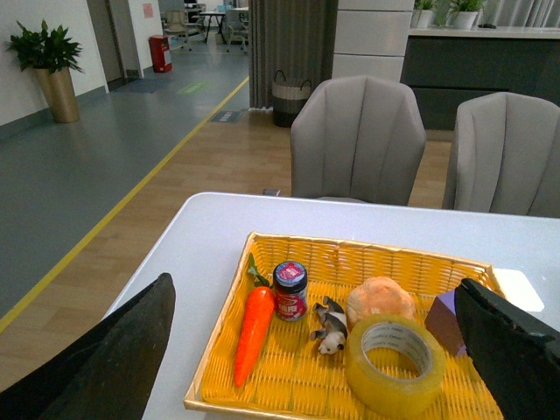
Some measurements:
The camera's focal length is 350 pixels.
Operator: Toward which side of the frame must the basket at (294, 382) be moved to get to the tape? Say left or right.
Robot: right
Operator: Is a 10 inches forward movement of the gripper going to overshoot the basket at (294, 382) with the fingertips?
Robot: yes
